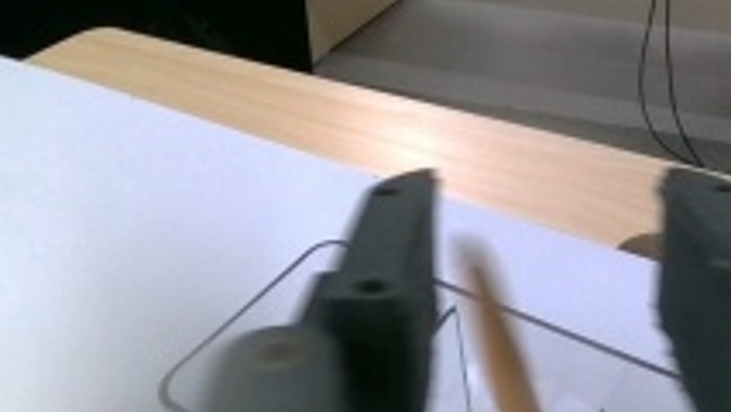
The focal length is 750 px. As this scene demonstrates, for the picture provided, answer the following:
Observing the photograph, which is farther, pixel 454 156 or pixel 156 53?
pixel 156 53

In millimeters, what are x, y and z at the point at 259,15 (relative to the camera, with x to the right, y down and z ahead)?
(-204, -378, 1518)

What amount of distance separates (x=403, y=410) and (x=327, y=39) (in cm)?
206.4

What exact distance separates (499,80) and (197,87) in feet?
4.468

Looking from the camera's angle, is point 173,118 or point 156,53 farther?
point 156,53

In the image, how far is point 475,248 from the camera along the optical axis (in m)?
0.345

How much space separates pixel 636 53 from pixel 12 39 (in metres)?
1.244

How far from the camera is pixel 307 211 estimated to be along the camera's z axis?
392 millimetres

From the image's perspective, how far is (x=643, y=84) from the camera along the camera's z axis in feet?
5.145

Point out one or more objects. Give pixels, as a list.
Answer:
- pencil [516, 399]

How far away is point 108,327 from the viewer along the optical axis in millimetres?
350

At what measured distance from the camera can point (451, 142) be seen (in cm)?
45.7

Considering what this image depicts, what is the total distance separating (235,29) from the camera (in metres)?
1.582

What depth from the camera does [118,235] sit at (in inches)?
15.94

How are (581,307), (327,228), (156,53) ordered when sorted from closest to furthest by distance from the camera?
(581,307) < (327,228) < (156,53)

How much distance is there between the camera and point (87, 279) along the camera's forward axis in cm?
37.9

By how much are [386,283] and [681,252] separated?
0.039 meters

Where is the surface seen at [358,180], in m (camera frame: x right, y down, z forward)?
(-0.002, -0.014, 0.408)
